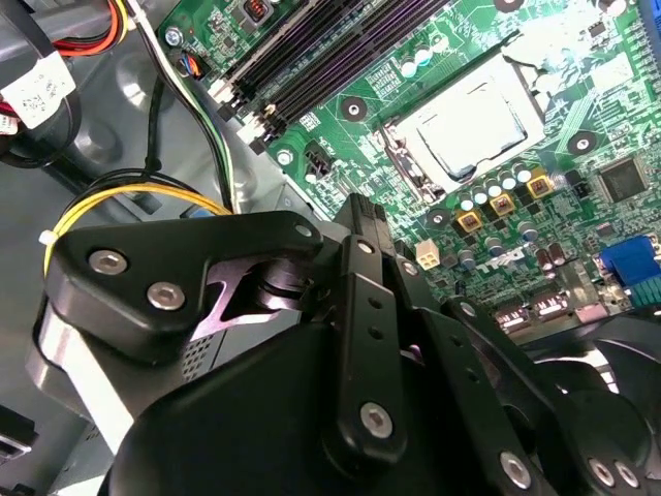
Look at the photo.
I'm checking: the point at (353, 373) further than 0.03 m from the camera?
[A] Yes
[B] No
A
how far behind the point at (237, 60), depth-wise, is the point at (369, 192)?
[A] 0.027 m
[B] 0.038 m
B
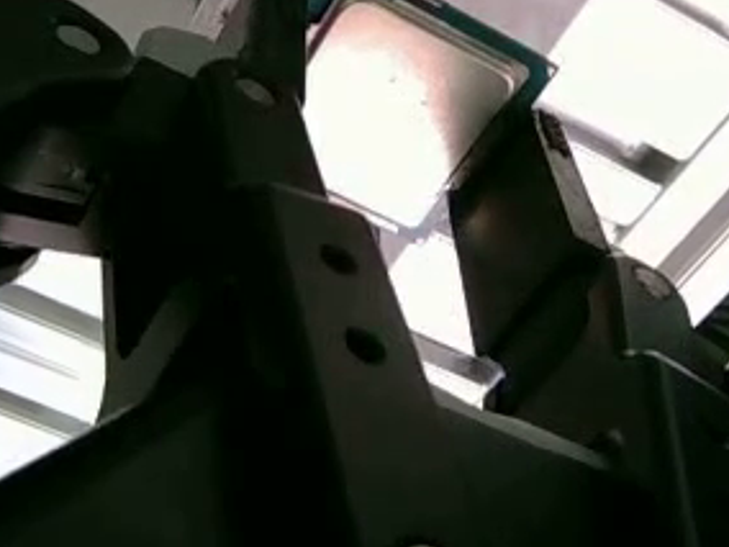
I'm checking: the point at (11, 150) further than 0.19 m from the camera?
[A] No
[B] Yes
A
how far behind the point at (658, 507), depth-wise, is the point at (458, 319)?
[A] 0.120 m
[B] 0.072 m
[C] 0.199 m
[D] 0.330 m
C
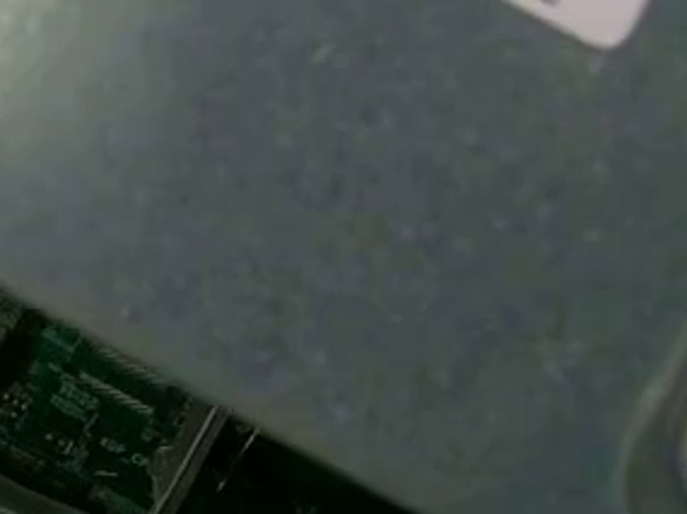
I'm checking: the point at (560, 423) further than 0.02 m from the camera?
[A] No
[B] Yes
B
how far behind the point at (87, 80), depth-wise, is the point at (75, 476)?
[A] 0.760 m
[B] 0.245 m
[C] 0.139 m
[D] 0.432 m
C
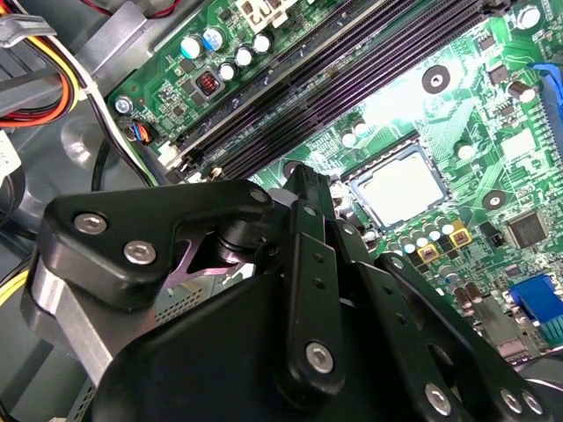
I'm checking: the point at (418, 91) further than 0.1 m from the camera?
[A] Yes
[B] No
A
